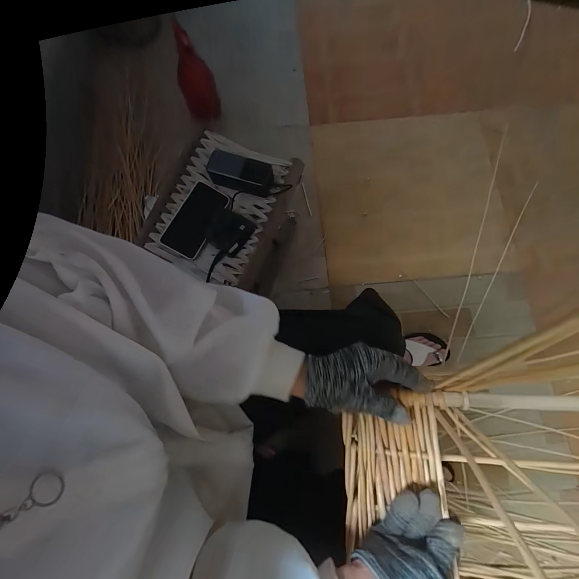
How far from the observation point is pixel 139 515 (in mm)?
220

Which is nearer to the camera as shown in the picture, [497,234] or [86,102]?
[497,234]

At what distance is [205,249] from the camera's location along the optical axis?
0.58 meters

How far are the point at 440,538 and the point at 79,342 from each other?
0.37 meters

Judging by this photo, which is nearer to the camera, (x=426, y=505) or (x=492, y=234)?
(x=426, y=505)

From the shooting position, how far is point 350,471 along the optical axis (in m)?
0.32

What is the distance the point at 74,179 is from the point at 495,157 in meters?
1.48

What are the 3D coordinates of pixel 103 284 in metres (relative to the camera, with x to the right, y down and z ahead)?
(-0.172, -0.005, 0.257)

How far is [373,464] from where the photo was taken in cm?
31.7

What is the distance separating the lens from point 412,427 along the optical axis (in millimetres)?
316

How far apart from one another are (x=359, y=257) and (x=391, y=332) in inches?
20.15

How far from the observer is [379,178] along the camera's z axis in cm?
102.5

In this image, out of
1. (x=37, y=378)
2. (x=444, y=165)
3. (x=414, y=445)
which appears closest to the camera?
(x=37, y=378)

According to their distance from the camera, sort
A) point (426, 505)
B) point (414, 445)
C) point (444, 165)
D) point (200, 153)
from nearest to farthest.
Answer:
point (426, 505)
point (414, 445)
point (200, 153)
point (444, 165)

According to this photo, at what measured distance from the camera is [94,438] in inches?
8.32

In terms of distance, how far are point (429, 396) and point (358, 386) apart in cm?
8.7

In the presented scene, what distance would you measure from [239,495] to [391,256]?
29.19 inches

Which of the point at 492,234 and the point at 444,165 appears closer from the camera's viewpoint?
the point at 492,234

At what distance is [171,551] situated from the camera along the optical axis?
8.99 inches

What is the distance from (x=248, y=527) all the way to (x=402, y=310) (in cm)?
71.4

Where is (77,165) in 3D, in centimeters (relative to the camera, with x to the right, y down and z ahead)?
(-72.4, -42.4, 94.9)

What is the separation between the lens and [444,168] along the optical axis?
1.04 m

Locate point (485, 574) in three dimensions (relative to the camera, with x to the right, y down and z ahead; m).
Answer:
(0.498, 0.725, 0.707)
